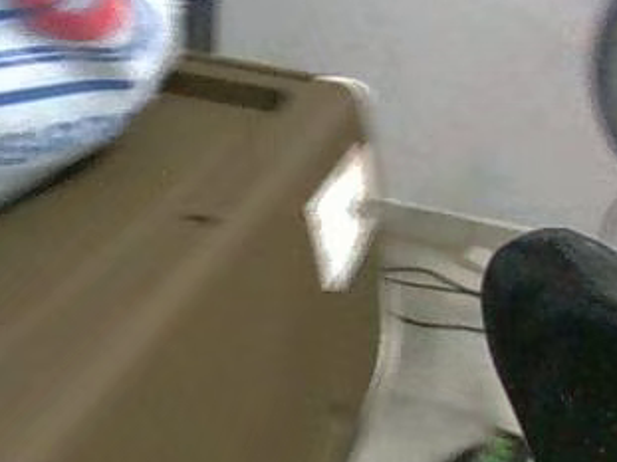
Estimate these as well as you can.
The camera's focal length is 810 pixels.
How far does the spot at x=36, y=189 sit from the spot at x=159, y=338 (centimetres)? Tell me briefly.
About 12.2 cm, straight-line.

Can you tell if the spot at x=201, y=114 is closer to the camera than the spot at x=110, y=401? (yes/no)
No.

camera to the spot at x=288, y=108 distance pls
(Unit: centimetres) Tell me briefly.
The depth is 44.6 cm.

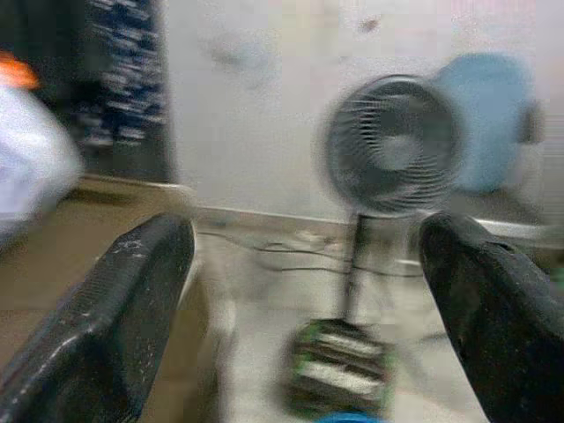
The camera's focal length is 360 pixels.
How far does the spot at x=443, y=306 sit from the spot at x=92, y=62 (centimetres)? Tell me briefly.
About 94.4 cm, straight-line.

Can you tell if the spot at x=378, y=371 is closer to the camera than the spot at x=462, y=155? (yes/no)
No.

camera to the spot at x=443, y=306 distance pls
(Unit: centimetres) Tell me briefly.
The depth is 8.7 cm.

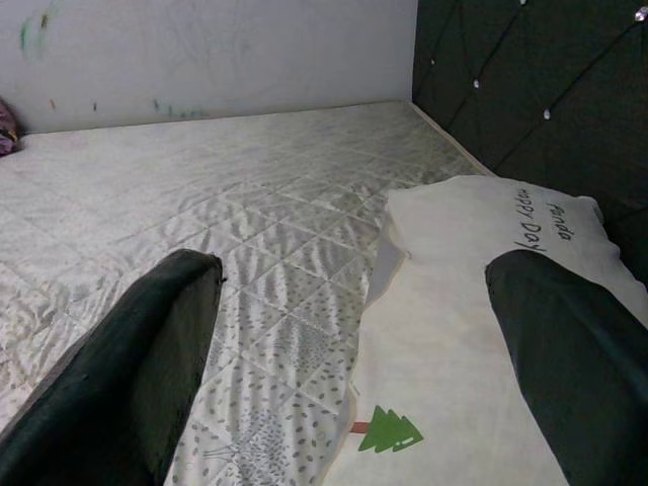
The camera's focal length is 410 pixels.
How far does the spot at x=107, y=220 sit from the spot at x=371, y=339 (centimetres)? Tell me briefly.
About 66.5 cm, straight-line.

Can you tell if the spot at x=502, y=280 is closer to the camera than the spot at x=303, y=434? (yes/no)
Yes.

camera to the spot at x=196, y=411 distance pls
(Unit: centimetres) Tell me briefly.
The depth is 48.9 cm.

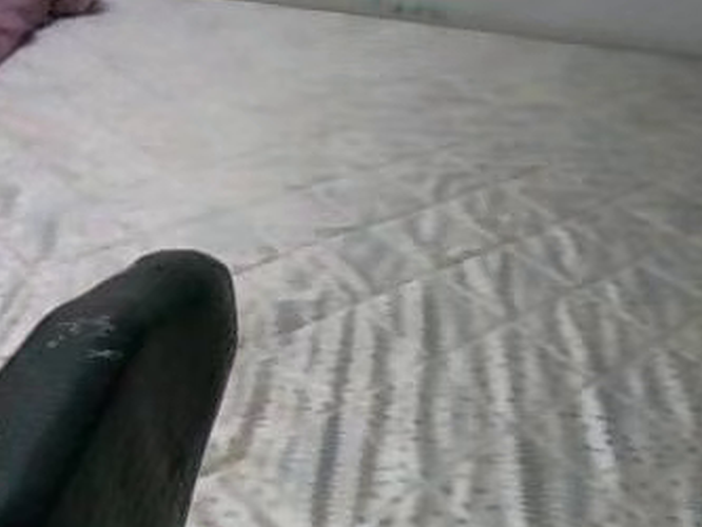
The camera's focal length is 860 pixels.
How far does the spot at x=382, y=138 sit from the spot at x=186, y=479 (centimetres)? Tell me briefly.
About 93.5 cm, straight-line.

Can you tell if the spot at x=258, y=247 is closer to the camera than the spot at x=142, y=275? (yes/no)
No.

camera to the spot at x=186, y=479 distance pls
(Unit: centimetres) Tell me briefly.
The depth is 9.4 cm.

